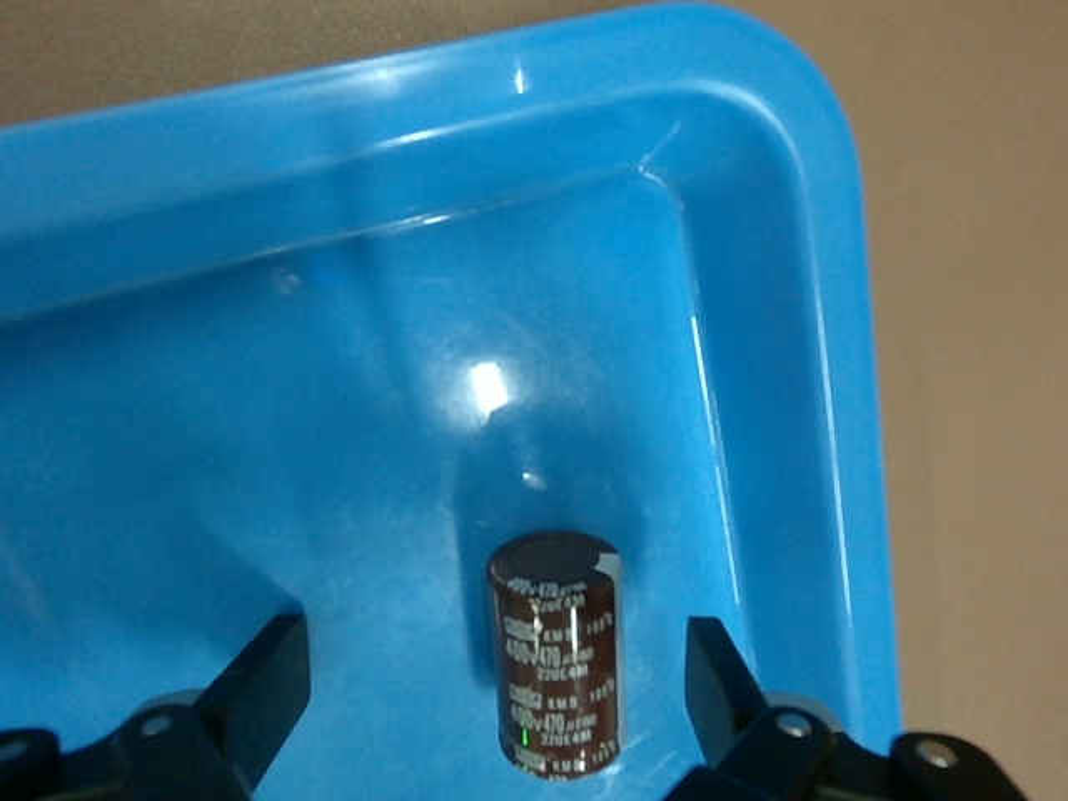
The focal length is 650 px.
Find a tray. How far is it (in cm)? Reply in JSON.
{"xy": [843, 334], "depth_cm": 12.9}
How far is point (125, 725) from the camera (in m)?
0.10
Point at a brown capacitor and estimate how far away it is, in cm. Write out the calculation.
Location: (553, 654)
Edges: (498, 656), (619, 654)
Apparent size = √((619 - 498)² + (656 - 654)²) = 121 px
Real size ≈ 2.6 cm
Distance = focal length · real size / apparent size = 650 · 2.6 / 121 = 14.0 cm
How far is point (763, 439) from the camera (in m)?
0.15
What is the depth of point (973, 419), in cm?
18.7
